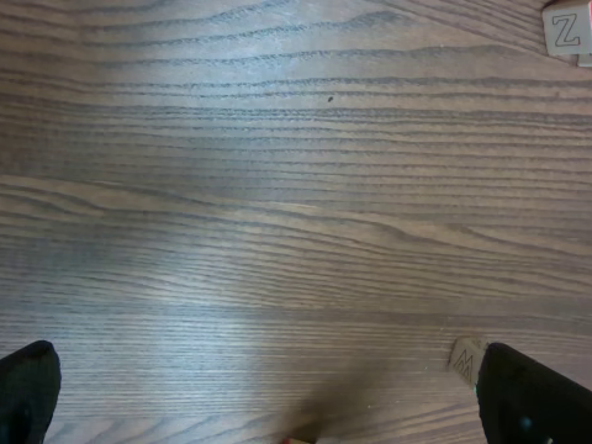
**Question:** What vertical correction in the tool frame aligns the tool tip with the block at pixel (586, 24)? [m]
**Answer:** 0.075m up

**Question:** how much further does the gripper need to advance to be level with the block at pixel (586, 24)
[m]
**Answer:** About 0.185m

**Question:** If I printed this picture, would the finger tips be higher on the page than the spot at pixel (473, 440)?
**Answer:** Yes

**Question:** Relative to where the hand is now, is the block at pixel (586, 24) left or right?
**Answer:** Right

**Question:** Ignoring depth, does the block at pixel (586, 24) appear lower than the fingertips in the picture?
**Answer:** No

